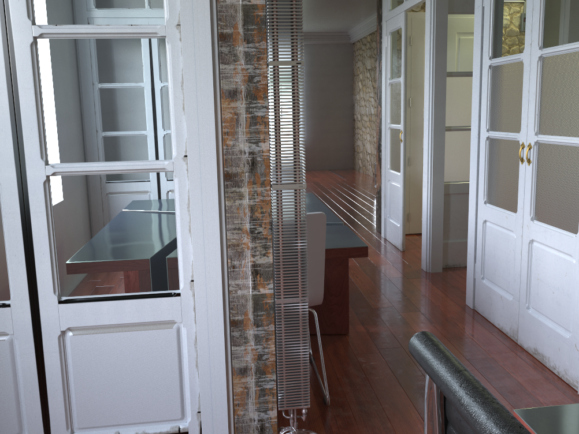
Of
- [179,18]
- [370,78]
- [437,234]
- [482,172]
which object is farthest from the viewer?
[370,78]

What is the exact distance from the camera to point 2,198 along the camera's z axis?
1641 mm

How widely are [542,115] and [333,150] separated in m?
9.00

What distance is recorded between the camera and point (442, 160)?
4036mm

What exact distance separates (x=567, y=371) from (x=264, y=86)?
6.68ft

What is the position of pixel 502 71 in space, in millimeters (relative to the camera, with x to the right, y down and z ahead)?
(1235, -842, 2919)

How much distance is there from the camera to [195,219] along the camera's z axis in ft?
5.61

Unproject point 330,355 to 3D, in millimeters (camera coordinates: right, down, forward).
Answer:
(224, 761, 2857)

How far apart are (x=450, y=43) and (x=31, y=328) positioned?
3.54 metres

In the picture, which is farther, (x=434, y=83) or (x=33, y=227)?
(x=434, y=83)

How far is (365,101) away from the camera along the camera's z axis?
10.4 metres

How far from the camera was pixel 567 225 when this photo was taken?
2.45 meters

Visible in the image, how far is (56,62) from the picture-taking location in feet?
5.19

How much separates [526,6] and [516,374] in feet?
6.22

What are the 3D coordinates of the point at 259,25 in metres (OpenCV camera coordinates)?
(-0.10, -0.61, 1.60)

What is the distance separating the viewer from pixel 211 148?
1668 mm

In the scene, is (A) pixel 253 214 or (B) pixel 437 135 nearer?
(A) pixel 253 214

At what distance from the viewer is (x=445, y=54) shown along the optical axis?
3.87 metres

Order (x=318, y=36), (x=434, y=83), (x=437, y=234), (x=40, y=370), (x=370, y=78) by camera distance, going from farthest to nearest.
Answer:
(x=318, y=36) > (x=370, y=78) > (x=437, y=234) > (x=434, y=83) > (x=40, y=370)

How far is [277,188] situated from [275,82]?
342 mm

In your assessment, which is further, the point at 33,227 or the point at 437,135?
the point at 437,135

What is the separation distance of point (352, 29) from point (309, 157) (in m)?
2.90

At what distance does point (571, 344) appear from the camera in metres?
2.46
